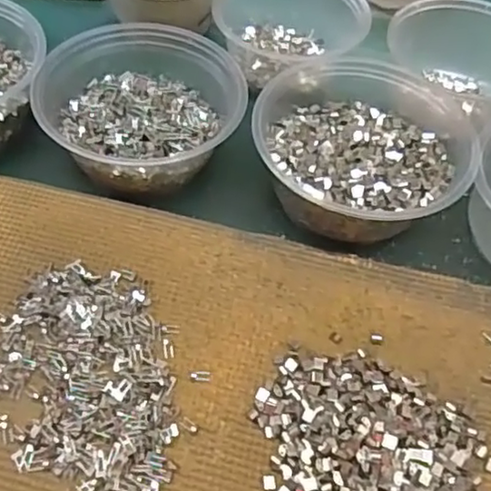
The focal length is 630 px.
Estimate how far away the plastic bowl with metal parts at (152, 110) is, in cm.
42.6
